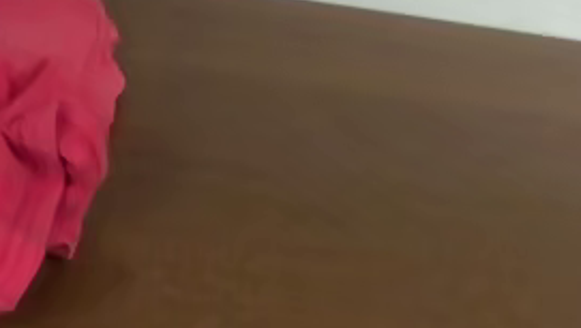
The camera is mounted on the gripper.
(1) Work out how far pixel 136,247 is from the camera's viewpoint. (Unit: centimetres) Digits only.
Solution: 33.6
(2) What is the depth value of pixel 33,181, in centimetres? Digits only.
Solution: 29.4
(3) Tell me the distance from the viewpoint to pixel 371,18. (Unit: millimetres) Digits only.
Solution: 604
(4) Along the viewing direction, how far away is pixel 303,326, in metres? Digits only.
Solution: 0.318
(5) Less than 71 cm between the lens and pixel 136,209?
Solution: Yes
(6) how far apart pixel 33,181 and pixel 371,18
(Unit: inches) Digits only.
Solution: 15.1
